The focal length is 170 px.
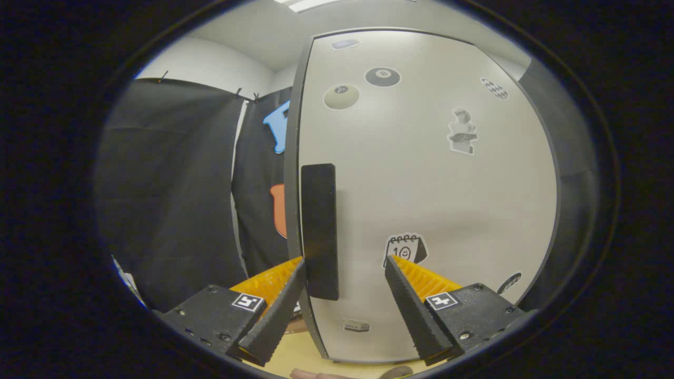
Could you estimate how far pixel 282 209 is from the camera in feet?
2.74

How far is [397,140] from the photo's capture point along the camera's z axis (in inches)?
7.45

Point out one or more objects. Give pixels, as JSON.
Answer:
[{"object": "shoe cabinet door", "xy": [421, 184]}, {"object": "dark vertical handle", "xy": [319, 231]}]

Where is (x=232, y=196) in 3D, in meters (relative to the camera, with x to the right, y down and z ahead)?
(-0.687, 0.038, 0.903)

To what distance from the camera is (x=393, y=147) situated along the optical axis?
0.19 metres

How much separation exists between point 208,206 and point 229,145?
448 millimetres

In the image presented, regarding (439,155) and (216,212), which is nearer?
(439,155)

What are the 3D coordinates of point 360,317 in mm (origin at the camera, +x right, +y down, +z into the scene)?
(27, 214, 181)

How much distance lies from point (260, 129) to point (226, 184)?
17.08 inches

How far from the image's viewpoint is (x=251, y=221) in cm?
88.6

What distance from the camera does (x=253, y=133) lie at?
88.8 centimetres

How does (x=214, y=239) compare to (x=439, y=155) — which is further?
(x=214, y=239)

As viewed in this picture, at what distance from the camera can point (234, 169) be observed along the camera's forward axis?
906 mm

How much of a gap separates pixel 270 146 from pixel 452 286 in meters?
0.98

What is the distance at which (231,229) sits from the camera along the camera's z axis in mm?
845

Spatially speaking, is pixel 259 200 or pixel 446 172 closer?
pixel 446 172

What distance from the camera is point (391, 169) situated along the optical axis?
18.8cm

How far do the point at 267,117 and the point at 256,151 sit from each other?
254 mm
